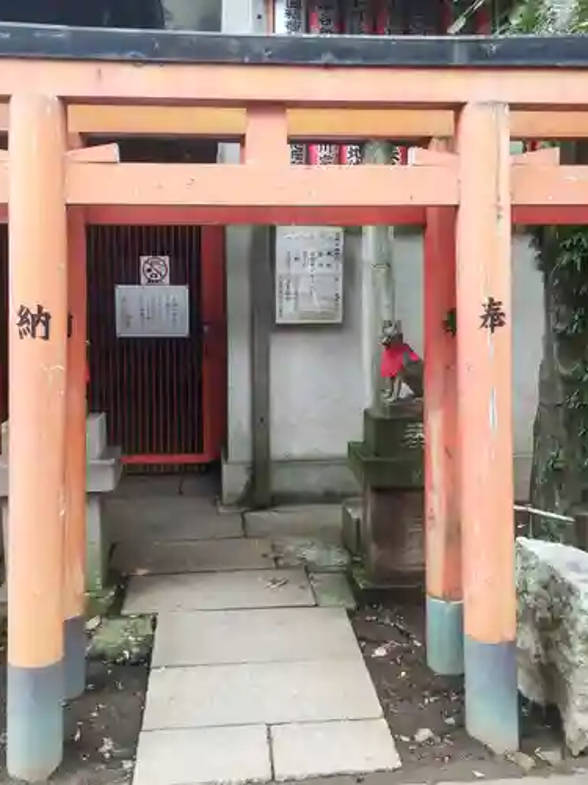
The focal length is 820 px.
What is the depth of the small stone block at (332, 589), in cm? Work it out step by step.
Endpoints: (309, 574), (355, 607)
True size: about 39.9 cm
Apparent size = sqrt((355 - 309)^2 + (607 - 574)^2) = 57 px
Distance = focal length * true size / apparent size = 820 * 39.9 / 57 = 574.0 cm
